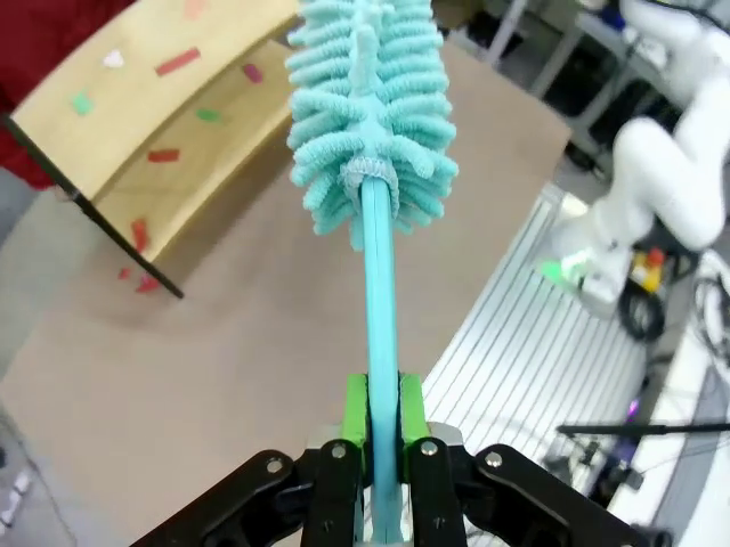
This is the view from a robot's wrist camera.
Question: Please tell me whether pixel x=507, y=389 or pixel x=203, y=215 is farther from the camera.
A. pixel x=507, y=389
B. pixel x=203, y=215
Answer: A

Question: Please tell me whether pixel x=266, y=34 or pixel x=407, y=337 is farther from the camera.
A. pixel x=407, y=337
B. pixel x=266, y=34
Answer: A

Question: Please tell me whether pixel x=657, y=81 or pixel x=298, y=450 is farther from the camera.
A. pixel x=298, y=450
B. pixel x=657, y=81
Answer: B

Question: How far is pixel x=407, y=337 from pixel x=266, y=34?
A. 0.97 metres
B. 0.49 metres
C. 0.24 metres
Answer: B

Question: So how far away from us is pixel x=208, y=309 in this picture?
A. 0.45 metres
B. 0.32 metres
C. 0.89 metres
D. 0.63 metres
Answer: D

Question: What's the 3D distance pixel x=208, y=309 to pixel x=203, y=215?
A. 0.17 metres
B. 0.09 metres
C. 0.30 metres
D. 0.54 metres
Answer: A

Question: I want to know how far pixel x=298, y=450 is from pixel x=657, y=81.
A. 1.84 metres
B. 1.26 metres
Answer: A

